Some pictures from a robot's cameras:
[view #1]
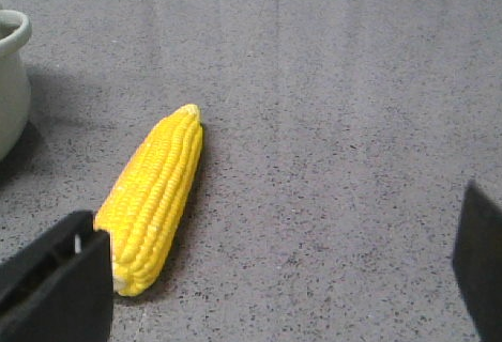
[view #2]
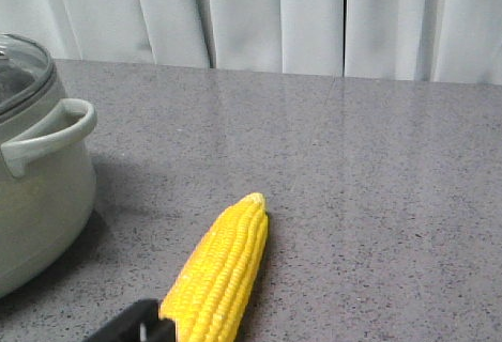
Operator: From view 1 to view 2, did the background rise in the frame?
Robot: No
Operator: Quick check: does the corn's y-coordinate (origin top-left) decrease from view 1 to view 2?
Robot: No
